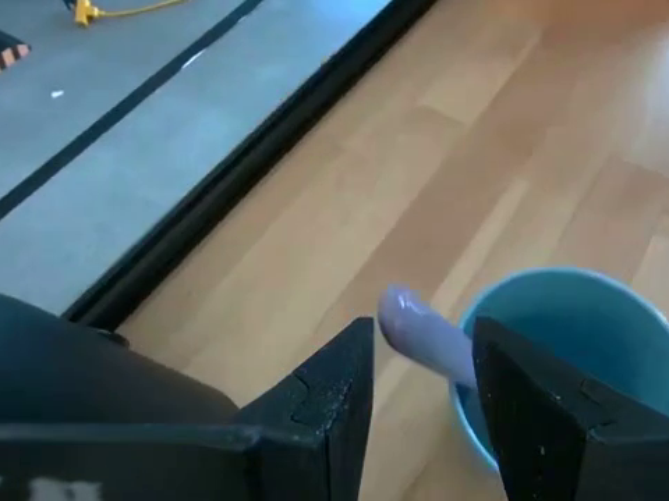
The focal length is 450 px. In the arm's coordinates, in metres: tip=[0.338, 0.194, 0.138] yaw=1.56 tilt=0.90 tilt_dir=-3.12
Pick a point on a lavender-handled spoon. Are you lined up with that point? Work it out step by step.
Lavender-handled spoon: pixel (410, 323)
Going straight down, the gripper lands at: (422, 336)
Gap right in the image ≈ -0.003 m
Gap up in the image ≈ 0.002 m
Image right, in the arm's axes = (cos(yaw), sin(yaw)) = (cos(1.56), sin(1.56)) = (0.011, 1.000)
Image up, in the arm's axes = (-sin(yaw), cos(yaw)) = (-1.000, 0.011)
Move = gap right × image right + gap up × image up = -0.003 × (0.011, 1.000) + 0.002 × (-1.000, 0.011) = (-0.002, -0.003) m
New position = tip + move = (0.338, 0.194) + (-0.002, -0.003) = (0.336, 0.191) m
Length of the move = √((-0.002)² + (-0.003)²) = 0.004 m
Lined up (within 0.02 m)? 0.004 < 0.02, so yes
